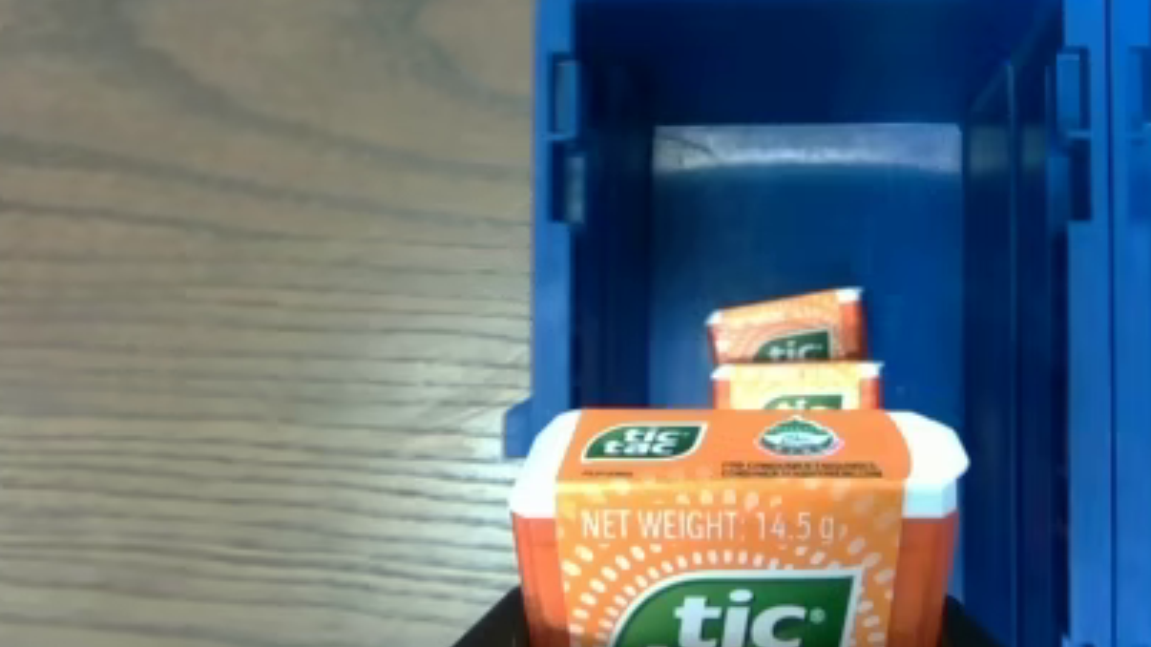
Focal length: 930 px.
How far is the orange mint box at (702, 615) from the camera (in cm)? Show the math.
Actual span ≈ 3.4 cm
Edges: (528, 615), (940, 615)
Span in pixels = 940 - 528 = 412 px
Depth = focal length × actual span / span in pixels = 930 × 3.4 / 412 = 7.7 cm
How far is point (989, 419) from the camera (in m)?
0.204
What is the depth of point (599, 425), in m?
0.084
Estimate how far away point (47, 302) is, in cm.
25.3
